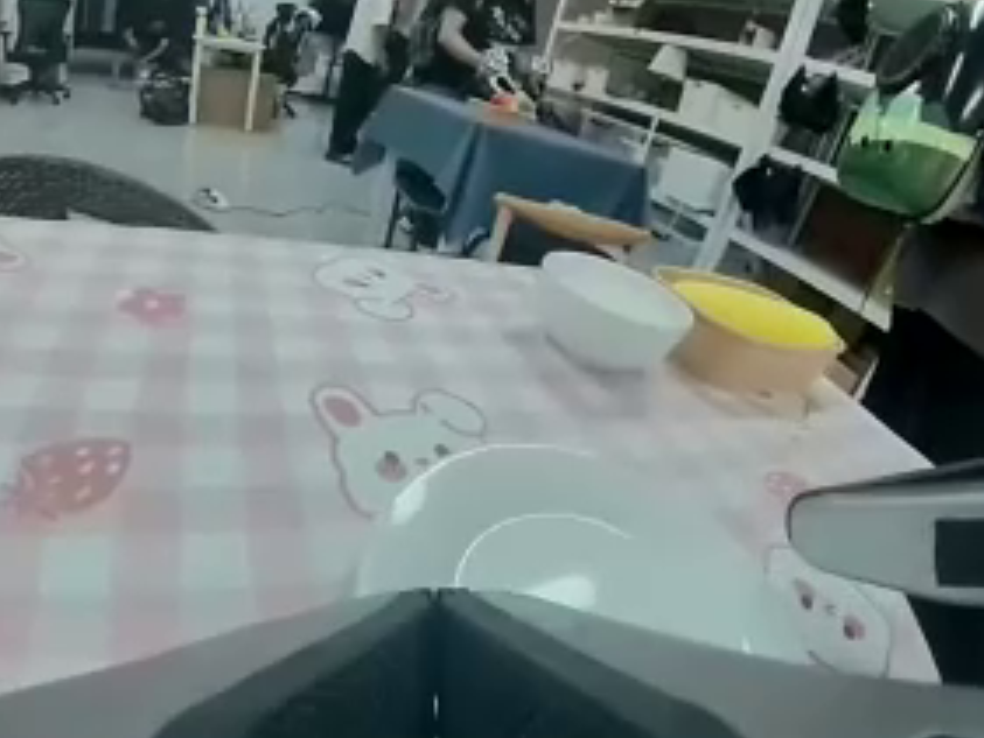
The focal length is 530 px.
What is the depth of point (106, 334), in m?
0.228
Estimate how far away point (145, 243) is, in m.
0.317
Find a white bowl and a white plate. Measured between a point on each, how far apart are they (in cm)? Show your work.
White bowl: at (611, 316), depth ≈ 28.1 cm
White plate: at (562, 526), depth ≈ 19.0 cm
Gap across the image ≈ 9.6 cm
Depth gap = 28.1 − 19.0 = 9.1 cm
Total distance = √(gap across the image² + depth gap²) = √(9.6² + 9.1²) = 13.2 cm
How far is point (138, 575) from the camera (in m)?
0.136
